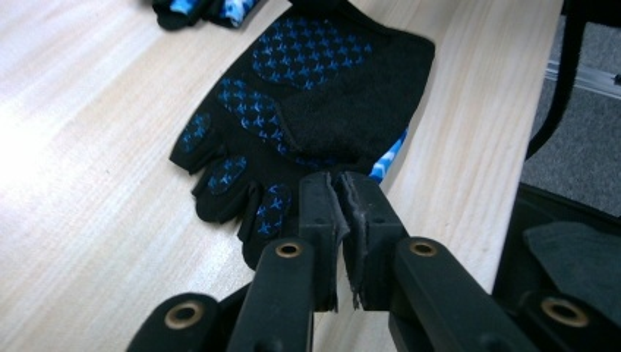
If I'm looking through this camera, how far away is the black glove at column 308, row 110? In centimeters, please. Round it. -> approx. 13cm
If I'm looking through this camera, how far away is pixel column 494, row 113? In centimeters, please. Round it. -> approx. 15cm
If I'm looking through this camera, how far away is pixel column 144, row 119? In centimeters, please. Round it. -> approx. 15cm
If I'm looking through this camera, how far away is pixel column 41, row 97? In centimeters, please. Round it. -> approx. 15cm
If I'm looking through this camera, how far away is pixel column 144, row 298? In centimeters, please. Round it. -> approx. 11cm
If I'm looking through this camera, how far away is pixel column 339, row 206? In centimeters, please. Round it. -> approx. 9cm
